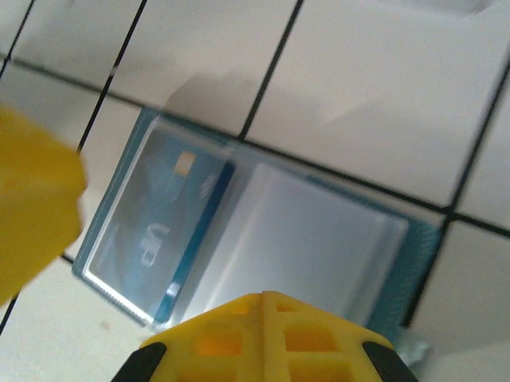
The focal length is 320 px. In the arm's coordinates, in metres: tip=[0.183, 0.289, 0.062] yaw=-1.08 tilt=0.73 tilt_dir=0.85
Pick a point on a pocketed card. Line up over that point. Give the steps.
Pocketed card: at (167, 187)
Going straight down, the gripper lands at: (292, 295)
Gap right in the picture ≈ -0.061 m
Gap up in the picture ≈ 0.052 m
Picture right, in the arm's axes = (cos(yaw), sin(yaw)) = (cos(-1.08), sin(-1.08)) = (0.471, -0.882)
Picture up, in the arm's axes = (-sin(yaw), cos(yaw)) = (0.882, 0.471)
Move = gap right × picture right + gap up × picture up = -0.061 × (0.471, -0.882) + 0.052 × (0.882, 0.471) = (0.017, 0.078) m
Goal = tip + move = (0.183, 0.289) + (0.017, 0.078) = (0.200, 0.367) m
Length of the move = √(0.017² + 0.078²) = 0.080 m
Lined up before the move (within 0.02 m)? 0.080 ≥ 0.02, so no
